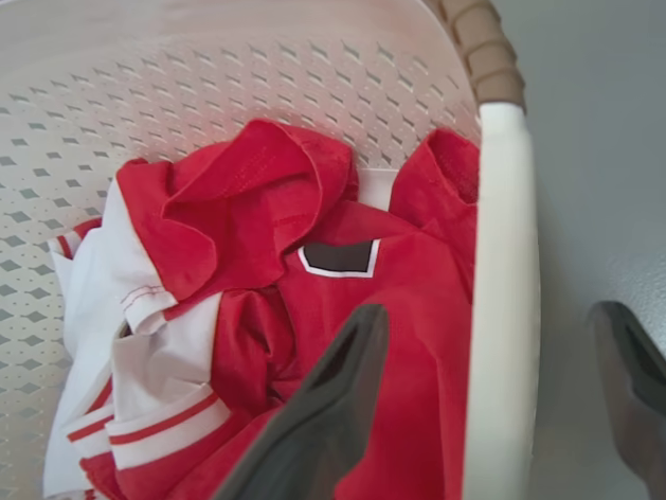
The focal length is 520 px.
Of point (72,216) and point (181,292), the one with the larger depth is point (72,216).
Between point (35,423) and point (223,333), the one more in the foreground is point (223,333).
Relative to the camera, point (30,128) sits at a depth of 24 centimetres.
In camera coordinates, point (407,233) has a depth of 19 centimetres.
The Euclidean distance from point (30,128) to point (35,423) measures 13 centimetres.
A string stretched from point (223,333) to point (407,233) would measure 8 centimetres.
